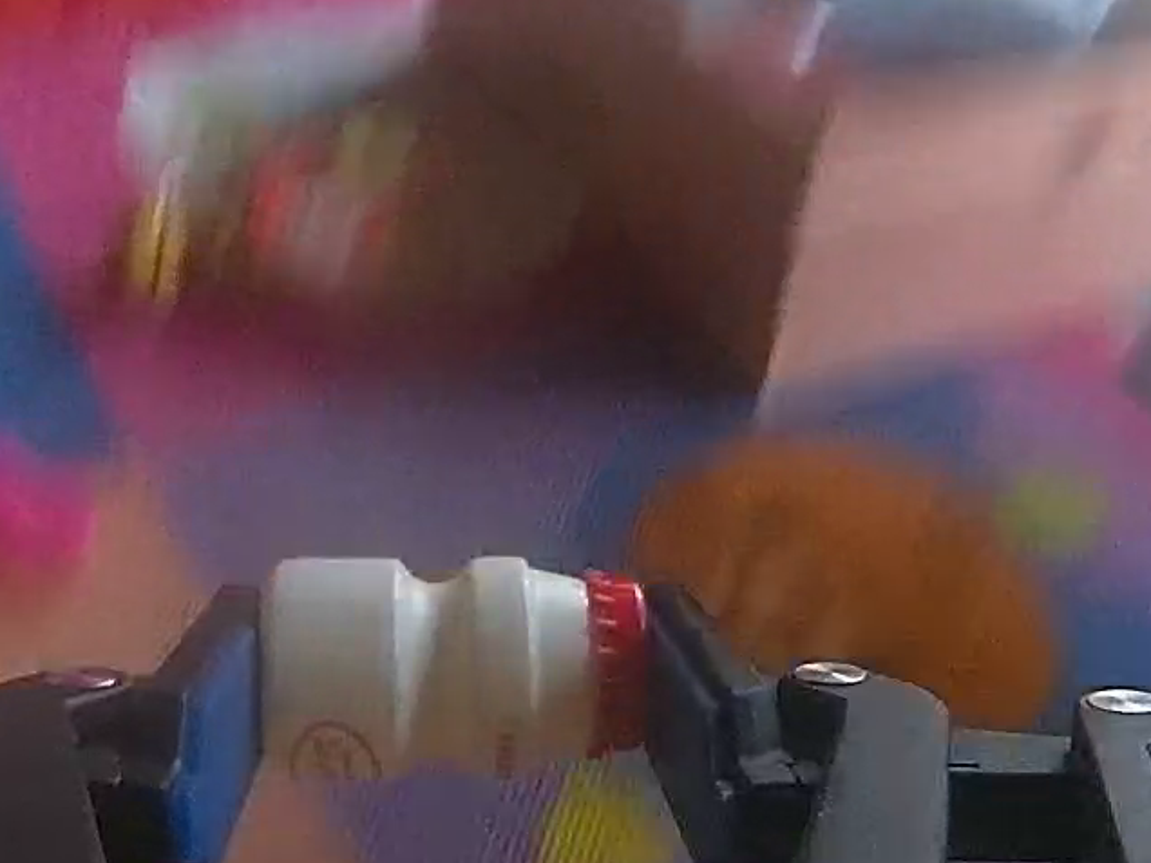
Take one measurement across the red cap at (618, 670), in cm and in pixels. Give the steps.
Actual size ≈ 1.8 cm
Edge pixels: (615, 577), (621, 750)
Size in the image = √((621 − 615)² + (750 − 577)²) = 173 px
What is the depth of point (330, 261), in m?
0.292
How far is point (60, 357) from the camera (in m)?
0.287
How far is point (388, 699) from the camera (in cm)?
12.7
